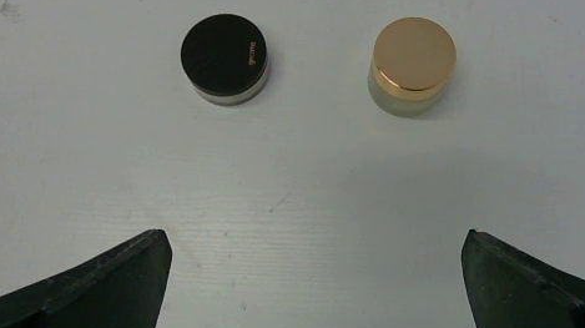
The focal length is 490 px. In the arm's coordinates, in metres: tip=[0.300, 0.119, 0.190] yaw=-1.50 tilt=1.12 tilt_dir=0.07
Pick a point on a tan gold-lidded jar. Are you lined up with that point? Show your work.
Tan gold-lidded jar: at (412, 67)
Where the gripper would land, going straight down: (318, 276)
Error right in the image ≈ 0.062 m
Error up in the image ≈ 0.131 m
Image right, in the arm's axes = (cos(yaw), sin(yaw)) = (cos(-1.50), sin(-1.50)) = (0.071, -0.997)
Image up, in the arm's axes = (-sin(yaw), cos(yaw)) = (0.997, 0.071)
Move = error right * image right + error up * image up = 0.062 * (0.071, -0.997) + 0.131 * (0.997, 0.071) = (0.135, -0.053) m
New position = tip + move = (0.300, 0.119) + (0.135, -0.053) = (0.435, 0.066) m
Distance to move = sqrt(0.135^2 + (-0.053)^2) = 0.145 m
Lined up (within 0.02 m)? 0.145 >= 0.02, so no
